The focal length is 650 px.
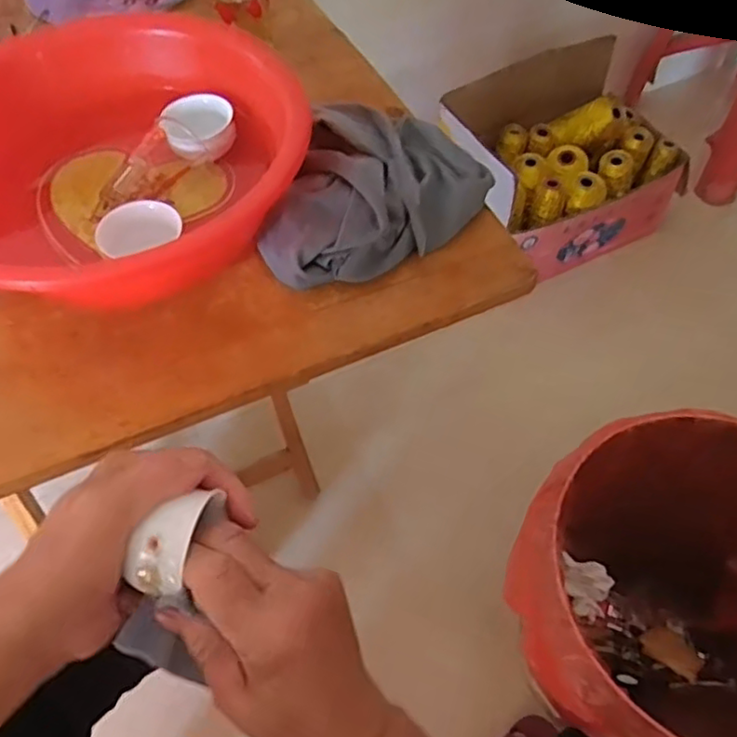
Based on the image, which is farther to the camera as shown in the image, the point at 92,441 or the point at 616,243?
the point at 616,243

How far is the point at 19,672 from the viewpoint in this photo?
27.9cm

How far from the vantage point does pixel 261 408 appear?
1006mm

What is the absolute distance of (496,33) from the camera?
1.100 meters

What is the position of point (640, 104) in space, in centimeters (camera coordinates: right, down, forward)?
(60.0, -58.1, 142.7)

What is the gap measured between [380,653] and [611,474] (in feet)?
1.325

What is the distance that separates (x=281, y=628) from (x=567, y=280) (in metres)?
1.284

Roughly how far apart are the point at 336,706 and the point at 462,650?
59.5cm

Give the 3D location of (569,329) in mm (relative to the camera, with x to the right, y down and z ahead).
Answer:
(438, -84, 1414)

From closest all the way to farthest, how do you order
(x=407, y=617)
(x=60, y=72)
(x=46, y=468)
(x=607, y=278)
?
(x=46, y=468), (x=60, y=72), (x=407, y=617), (x=607, y=278)

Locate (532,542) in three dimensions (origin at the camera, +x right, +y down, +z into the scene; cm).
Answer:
(15.5, 16.3, 60.9)

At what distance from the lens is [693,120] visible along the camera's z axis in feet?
4.521

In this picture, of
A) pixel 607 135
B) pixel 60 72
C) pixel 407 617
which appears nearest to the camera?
pixel 60 72

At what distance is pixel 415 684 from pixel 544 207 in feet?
2.372

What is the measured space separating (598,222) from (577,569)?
571 mm

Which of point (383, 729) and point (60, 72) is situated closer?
point (383, 729)

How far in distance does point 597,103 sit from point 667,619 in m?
0.782

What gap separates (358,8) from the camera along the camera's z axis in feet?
3.294

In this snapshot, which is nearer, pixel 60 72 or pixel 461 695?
pixel 60 72

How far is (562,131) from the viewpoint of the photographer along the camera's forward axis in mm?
1092

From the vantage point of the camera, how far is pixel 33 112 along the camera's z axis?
48.2cm

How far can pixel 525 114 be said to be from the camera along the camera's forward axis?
112.7 cm

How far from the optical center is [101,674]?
52.5 centimetres
